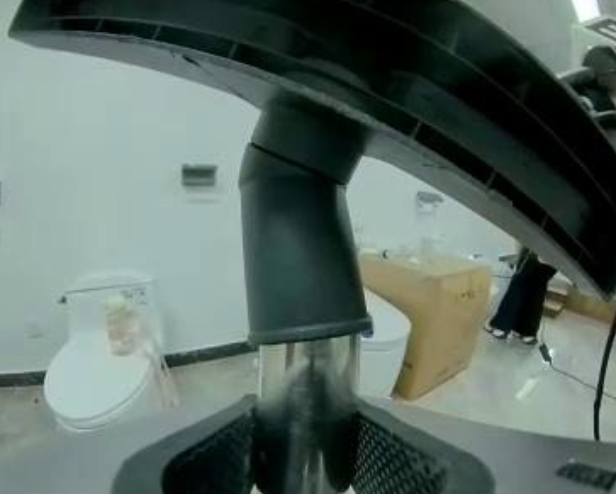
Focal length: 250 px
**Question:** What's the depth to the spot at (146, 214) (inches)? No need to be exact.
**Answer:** 44 in

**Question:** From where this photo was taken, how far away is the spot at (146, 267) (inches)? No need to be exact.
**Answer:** 46 in

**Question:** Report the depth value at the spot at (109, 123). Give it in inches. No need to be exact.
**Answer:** 38 in

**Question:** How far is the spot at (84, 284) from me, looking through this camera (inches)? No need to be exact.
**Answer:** 32 in

